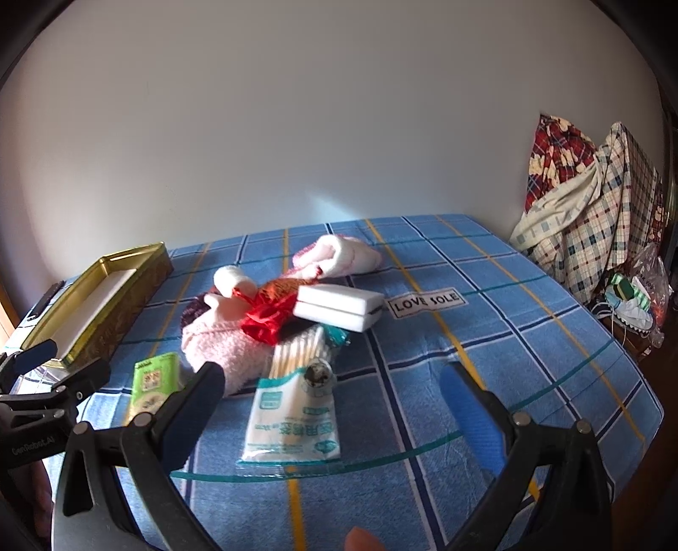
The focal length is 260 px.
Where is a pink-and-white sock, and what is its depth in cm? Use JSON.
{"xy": [339, 254], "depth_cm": 26.1}
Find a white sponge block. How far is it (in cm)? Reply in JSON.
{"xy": [339, 307], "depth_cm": 19.4}
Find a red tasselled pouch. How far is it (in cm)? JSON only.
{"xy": [269, 316], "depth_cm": 20.5}
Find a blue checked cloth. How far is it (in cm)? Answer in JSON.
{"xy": [487, 339], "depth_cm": 22.0}
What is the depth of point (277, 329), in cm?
19.3
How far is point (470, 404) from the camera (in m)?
0.076
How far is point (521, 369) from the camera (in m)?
0.184
